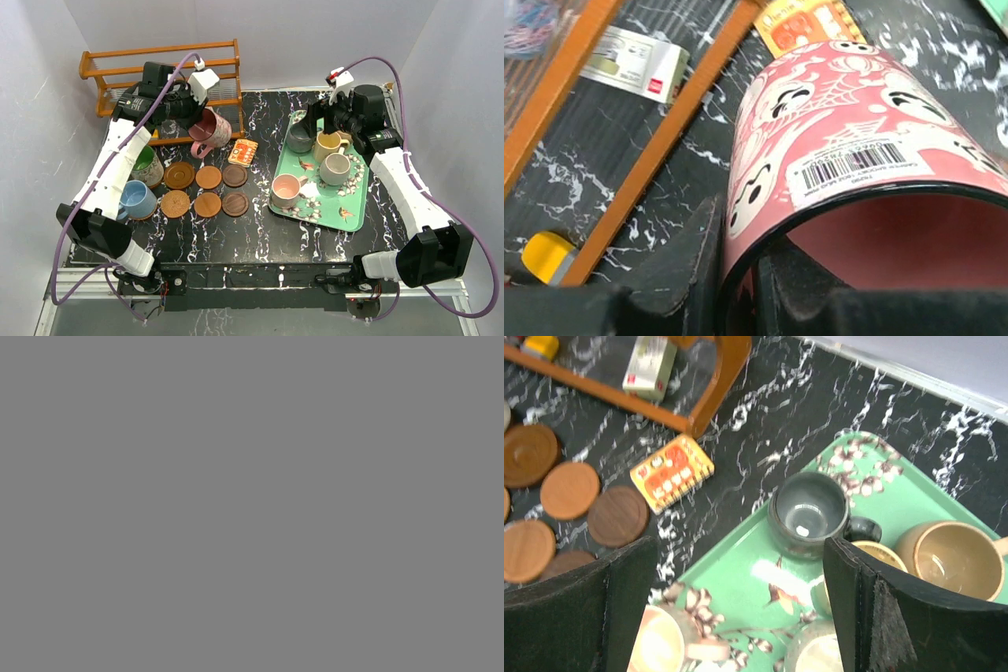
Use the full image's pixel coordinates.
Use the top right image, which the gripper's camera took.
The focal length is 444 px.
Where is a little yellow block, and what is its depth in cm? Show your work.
Pixel: (548, 254)
Edge pixels: (526, 243), (567, 269)
Size in the image = sqrt((567 - 526)^2 + (269 - 243)^2) = 49 px
Actual size ≈ 5.2 cm
Depth = focal length * actual size / size in the image = 444 * 5.2 / 49 = 47.1 cm
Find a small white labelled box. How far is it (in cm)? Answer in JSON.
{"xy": [629, 65], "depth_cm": 41.4}
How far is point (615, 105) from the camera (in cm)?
46.3
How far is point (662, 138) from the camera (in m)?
0.428
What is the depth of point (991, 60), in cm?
39.3
